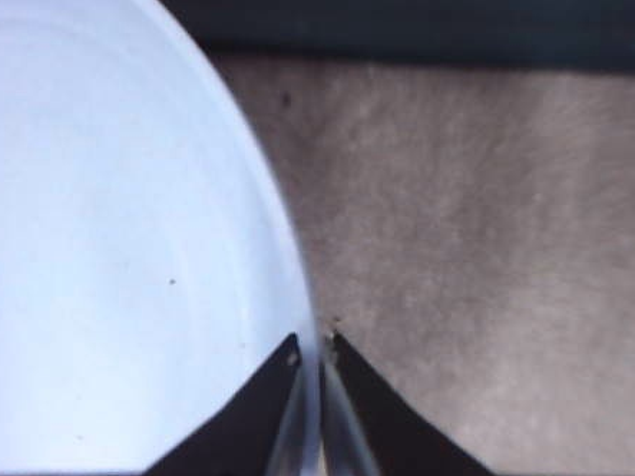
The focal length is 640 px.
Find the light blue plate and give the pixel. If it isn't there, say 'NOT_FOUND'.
(46, 214)
